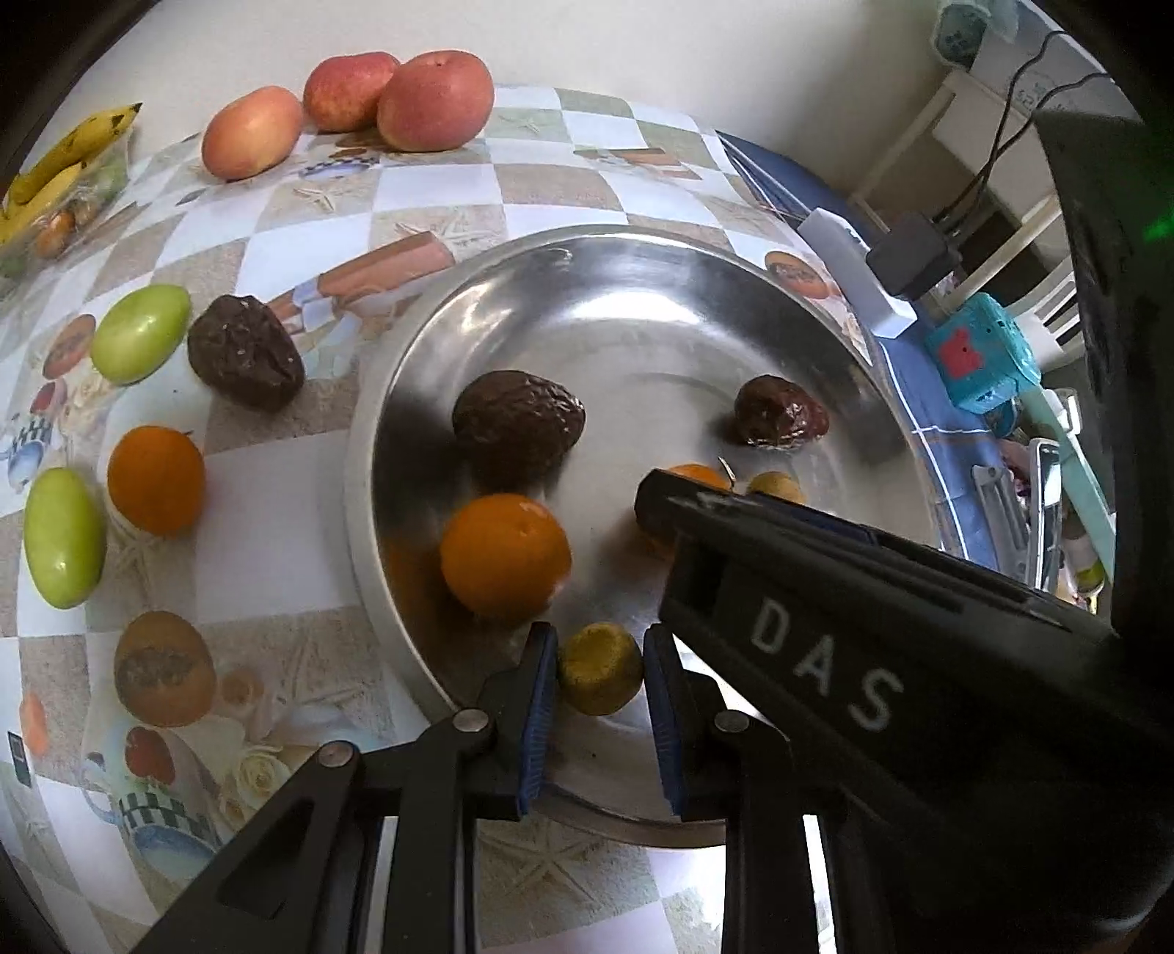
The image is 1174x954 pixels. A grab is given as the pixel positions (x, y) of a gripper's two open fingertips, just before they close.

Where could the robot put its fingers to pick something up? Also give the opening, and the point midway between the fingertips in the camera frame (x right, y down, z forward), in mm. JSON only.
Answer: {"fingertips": [[768, 369], [785, 511]], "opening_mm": 72, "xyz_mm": [79, -36, 181]}

